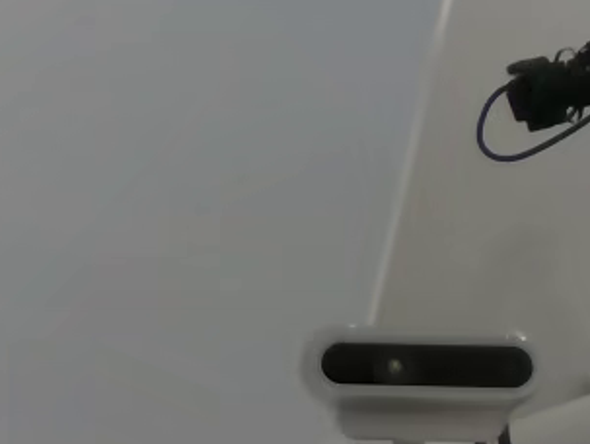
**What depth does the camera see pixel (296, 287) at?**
The camera is 90.0cm from pixel (296, 287).

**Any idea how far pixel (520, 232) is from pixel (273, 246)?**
Around 118.4cm.

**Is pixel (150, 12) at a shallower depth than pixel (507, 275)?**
Yes

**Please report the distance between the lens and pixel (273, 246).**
Maybe 90.5cm.

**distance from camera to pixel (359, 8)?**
I'd say 92.4cm.

